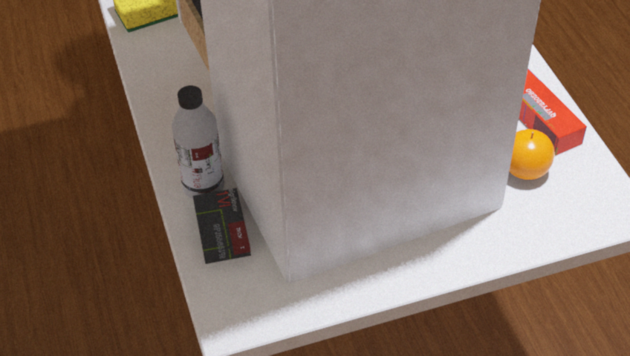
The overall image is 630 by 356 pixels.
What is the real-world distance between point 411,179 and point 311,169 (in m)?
0.147

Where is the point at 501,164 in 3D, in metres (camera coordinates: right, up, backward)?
(0.230, 0.017, -1.256)

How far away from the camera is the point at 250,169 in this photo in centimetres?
124.1

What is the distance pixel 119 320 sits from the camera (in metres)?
1.952

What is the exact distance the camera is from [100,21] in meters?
2.556

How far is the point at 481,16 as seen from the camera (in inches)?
41.49

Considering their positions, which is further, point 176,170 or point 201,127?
point 176,170

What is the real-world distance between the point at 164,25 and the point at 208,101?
0.630ft

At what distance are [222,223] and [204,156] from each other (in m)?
0.088

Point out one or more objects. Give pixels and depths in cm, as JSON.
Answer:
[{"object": "box", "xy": [221, 225], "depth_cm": 128.5}]

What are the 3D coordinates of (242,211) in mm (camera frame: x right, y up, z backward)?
(-95, -43, -1331)

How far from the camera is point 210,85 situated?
1.494m

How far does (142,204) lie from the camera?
214.7 centimetres

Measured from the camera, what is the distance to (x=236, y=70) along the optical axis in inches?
44.91

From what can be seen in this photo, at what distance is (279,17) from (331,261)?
405 mm

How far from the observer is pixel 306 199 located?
1148 mm

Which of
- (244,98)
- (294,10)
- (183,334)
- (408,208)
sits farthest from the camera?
(183,334)

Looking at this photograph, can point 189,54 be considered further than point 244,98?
Yes
